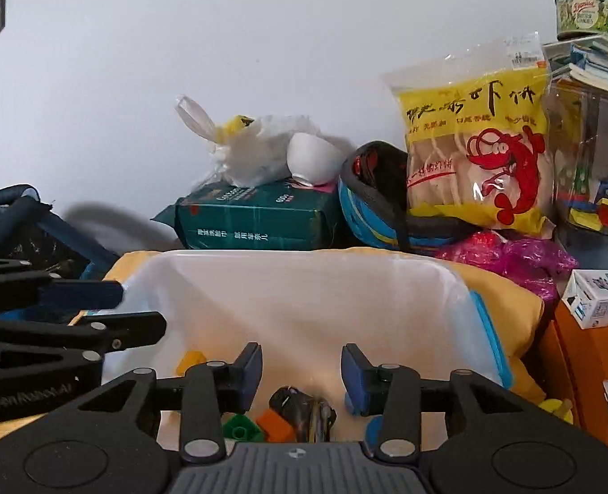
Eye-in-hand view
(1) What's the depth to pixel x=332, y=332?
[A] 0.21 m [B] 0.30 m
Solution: B
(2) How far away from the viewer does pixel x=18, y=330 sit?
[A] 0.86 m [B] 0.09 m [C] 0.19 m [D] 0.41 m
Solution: B
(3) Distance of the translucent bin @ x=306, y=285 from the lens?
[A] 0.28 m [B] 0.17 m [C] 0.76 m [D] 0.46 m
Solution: A
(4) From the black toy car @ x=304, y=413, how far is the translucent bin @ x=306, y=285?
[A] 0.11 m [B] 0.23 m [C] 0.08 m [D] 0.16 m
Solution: A
